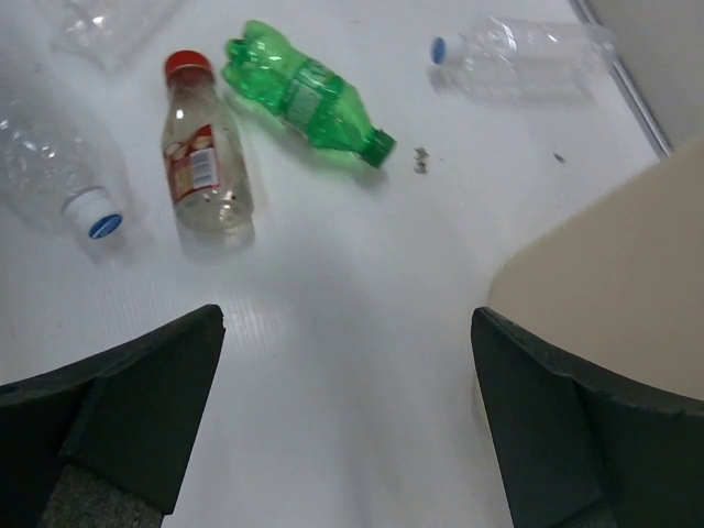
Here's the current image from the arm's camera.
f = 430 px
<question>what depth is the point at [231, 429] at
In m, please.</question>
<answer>~0.304 metres.</answer>
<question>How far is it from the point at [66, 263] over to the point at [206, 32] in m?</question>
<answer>~0.246 metres.</answer>
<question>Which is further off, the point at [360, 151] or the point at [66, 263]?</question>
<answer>The point at [360, 151].</answer>
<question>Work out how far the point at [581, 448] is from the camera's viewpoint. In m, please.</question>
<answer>~0.075 metres.</answer>
